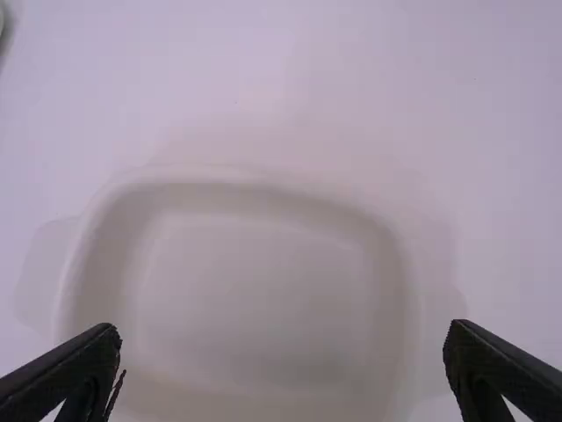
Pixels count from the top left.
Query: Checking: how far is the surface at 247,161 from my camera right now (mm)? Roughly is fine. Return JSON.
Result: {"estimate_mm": 240}
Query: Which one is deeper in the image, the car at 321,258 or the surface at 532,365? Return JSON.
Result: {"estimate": null}
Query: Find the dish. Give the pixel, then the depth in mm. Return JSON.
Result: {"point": [255, 188], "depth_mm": 201}
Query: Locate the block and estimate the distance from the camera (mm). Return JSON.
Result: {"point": null, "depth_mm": null}
